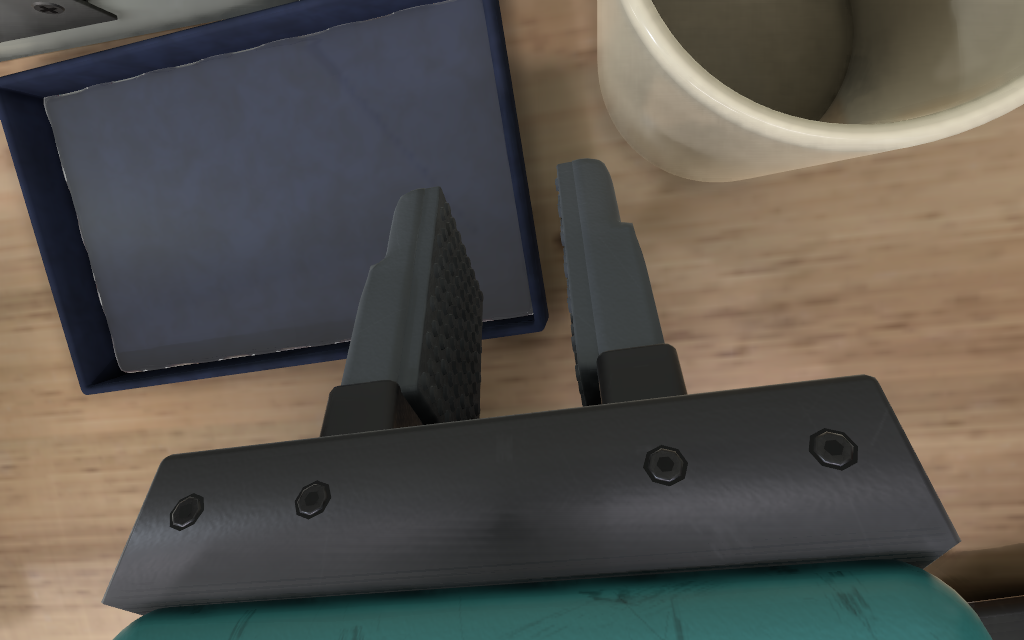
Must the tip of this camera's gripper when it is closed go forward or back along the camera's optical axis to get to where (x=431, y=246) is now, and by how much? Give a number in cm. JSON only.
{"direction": "back", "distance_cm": 2.5}

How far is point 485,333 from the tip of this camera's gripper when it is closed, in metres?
0.049

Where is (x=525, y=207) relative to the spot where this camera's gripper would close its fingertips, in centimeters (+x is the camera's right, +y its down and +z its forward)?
(0.3, -1.4, 3.4)

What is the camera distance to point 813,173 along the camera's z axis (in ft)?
0.556

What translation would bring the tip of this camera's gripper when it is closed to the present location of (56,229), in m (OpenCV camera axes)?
(-0.162, -0.013, 0.063)

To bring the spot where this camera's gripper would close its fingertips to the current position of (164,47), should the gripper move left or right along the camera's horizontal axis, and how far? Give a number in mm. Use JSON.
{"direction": "left", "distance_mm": 111}

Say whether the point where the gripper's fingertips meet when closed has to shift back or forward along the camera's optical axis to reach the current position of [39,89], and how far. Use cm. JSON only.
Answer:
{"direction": "forward", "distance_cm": 5.7}

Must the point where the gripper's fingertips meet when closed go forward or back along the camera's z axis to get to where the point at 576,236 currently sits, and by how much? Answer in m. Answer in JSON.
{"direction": "back", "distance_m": 0.032}

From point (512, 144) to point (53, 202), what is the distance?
0.547ft

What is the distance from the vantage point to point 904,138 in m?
0.080

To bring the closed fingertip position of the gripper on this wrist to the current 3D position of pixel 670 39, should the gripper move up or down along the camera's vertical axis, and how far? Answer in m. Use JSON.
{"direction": "up", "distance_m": 0.023}

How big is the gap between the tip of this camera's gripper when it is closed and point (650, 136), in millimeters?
42

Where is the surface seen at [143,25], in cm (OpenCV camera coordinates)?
(-12.8, -10.2, 18.8)

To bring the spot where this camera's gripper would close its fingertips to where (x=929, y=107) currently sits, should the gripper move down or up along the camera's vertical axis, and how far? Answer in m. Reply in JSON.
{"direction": "up", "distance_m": 0.017}

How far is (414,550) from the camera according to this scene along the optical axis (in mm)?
61

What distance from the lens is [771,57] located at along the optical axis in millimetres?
159

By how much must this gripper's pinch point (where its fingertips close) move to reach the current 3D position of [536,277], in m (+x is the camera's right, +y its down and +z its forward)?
(0.007, 0.006, 0.037)

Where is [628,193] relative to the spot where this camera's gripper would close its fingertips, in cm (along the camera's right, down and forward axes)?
(3.7, -2.2, 4.8)

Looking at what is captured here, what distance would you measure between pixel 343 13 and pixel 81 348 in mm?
150

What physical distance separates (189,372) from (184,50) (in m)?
0.107
